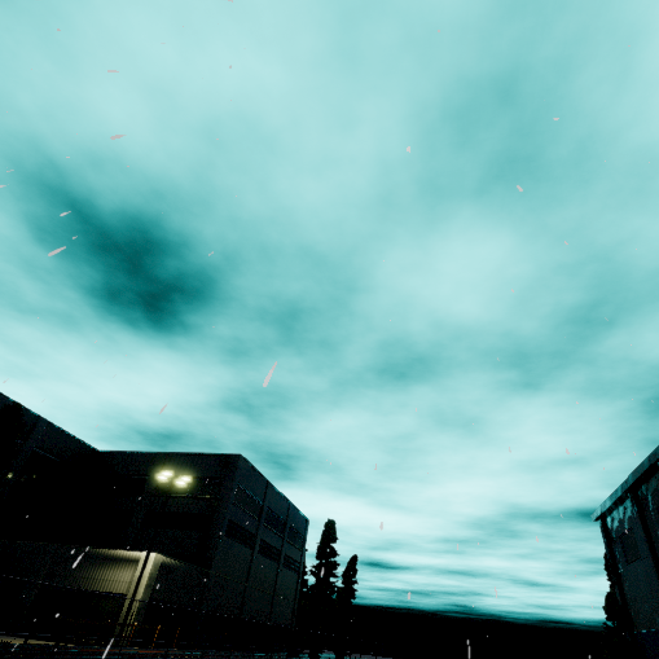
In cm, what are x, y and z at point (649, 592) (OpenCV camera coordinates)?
(2772, 2283, 3416)

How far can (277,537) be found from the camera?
159 ft

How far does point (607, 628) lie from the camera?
1672 inches

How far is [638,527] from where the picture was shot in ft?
113

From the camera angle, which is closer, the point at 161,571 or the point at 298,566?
the point at 161,571

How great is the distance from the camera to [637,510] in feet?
114

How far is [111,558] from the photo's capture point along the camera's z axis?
29.0 metres

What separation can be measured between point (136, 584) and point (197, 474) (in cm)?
1455

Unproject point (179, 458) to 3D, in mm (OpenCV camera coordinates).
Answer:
(-14803, 12999, 41821)

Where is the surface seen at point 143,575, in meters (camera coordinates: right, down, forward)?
(-12.11, 16.17, 27.53)

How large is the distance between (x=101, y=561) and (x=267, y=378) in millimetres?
34484

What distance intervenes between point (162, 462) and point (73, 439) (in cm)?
890

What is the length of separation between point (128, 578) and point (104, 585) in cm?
170

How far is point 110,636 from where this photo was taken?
79.0 ft

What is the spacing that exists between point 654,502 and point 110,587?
137 feet

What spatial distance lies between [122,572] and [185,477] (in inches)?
281

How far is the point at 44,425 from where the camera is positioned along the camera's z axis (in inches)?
1525

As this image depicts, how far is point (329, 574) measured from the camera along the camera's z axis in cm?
6976

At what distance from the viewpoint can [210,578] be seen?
34351 millimetres
